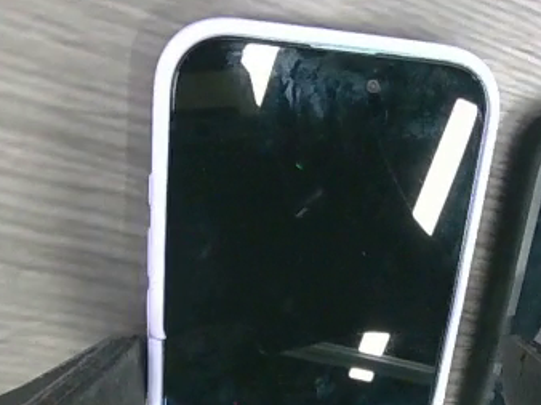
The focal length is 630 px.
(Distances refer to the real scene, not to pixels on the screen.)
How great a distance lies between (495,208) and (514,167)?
0.011 metres

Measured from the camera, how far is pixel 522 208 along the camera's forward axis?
150 millimetres

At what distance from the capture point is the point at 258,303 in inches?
5.65

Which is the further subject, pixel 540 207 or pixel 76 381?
pixel 540 207

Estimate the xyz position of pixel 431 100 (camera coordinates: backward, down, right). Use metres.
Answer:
(-0.139, -0.022, 0.036)

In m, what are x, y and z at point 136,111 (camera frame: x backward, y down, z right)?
(-0.139, -0.019, -0.028)

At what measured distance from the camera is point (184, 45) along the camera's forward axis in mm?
129

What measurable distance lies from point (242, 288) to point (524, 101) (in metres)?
0.082

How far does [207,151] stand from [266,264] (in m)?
0.028

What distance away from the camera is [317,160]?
138mm

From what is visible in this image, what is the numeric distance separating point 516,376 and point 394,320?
3.2 centimetres

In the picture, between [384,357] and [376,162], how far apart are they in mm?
50

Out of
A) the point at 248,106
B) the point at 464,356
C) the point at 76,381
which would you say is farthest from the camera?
the point at 464,356

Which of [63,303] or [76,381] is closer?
[76,381]

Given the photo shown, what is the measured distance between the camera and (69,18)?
5.21 inches

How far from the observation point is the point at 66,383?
110 mm

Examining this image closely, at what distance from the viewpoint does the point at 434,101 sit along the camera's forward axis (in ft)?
0.456

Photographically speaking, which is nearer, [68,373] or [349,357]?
[68,373]

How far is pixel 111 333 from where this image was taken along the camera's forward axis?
0.151 meters

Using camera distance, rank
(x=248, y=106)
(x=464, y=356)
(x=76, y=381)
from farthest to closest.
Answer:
(x=464, y=356)
(x=248, y=106)
(x=76, y=381)

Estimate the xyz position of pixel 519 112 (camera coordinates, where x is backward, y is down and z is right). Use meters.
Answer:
(-0.152, -0.022, 0.061)

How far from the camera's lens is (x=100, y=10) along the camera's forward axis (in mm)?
133

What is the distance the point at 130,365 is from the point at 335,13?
3.47 inches
